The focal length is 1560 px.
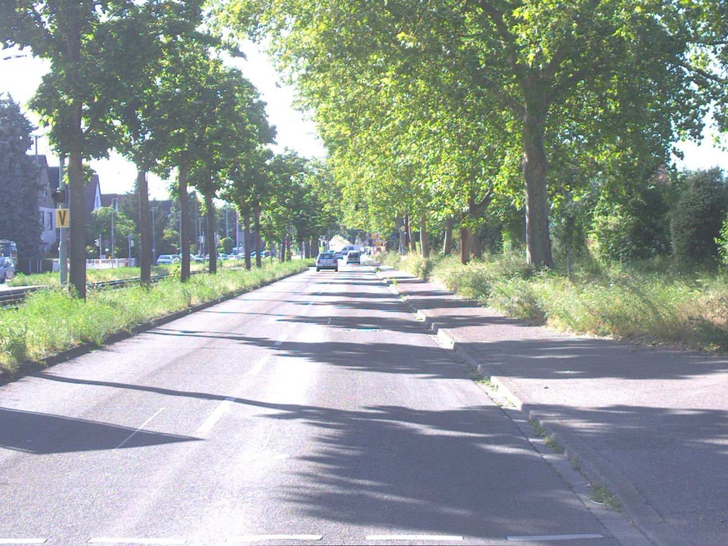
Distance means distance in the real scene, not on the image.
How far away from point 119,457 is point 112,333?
42.9ft

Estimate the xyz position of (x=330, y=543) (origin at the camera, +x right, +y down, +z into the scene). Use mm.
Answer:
(-174, 1383, 8012)

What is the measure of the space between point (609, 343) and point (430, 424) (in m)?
9.40

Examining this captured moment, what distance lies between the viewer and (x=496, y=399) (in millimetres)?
15488

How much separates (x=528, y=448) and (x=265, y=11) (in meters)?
24.2

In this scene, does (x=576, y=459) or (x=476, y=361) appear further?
(x=476, y=361)

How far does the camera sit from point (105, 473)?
10.7 metres

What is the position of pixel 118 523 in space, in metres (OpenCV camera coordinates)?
(-1.36, 1.38, 8.64)

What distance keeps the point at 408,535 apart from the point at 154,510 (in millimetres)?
1674

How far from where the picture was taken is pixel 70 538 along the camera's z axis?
8.23m

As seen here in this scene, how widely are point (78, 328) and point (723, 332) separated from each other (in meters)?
9.73

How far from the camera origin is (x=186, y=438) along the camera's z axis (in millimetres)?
12546

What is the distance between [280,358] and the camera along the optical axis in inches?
852

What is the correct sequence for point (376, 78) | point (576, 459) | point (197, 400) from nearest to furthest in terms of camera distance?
point (576, 459)
point (197, 400)
point (376, 78)

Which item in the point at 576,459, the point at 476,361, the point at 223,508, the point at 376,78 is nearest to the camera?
the point at 223,508

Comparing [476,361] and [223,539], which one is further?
[476,361]

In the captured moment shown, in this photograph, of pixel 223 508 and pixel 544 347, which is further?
pixel 544 347

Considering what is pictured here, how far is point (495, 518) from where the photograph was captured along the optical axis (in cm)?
877

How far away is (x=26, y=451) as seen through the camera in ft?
38.6

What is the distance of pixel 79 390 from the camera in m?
17.0

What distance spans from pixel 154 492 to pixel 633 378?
25.7 feet

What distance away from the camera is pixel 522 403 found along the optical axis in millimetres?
15146

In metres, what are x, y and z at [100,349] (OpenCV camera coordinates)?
(-3.97, 1.14, 23.47)
